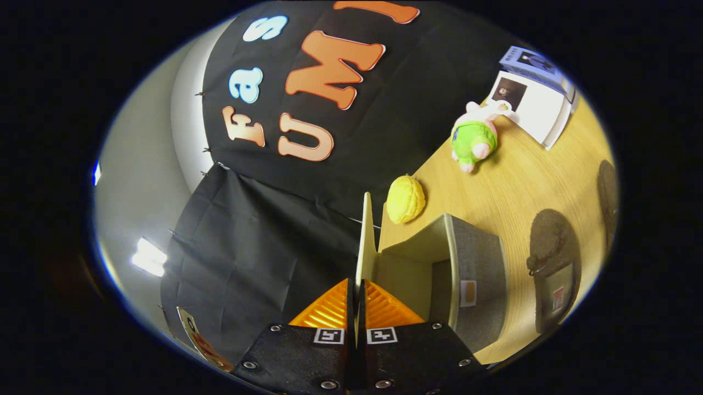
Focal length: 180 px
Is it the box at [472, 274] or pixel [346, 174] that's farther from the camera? Of the box at [472, 274] and pixel [346, 174], the one farther from the camera is pixel [346, 174].
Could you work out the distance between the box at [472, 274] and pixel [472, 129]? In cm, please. Pixel [472, 129] lies at a distance from the box at [472, 274] of about 32.5 cm.
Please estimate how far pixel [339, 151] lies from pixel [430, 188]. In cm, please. A straight line from pixel [339, 151] to pixel [430, 188] would be 47.9 cm long.
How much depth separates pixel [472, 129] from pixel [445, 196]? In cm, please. Measured from the camera, pixel [445, 196] sits behind pixel [472, 129] by 20.9 cm.
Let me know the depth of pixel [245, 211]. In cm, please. As far as I can tell, pixel [245, 211] is 102.1 cm from the camera.
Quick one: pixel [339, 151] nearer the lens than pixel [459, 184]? no
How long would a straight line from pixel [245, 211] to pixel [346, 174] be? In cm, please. Straight-line distance, pixel [245, 211] to pixel [346, 174]: 71.4 cm.
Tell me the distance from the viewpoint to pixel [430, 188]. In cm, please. The depth of pixel [430, 188] is 60.4 cm.
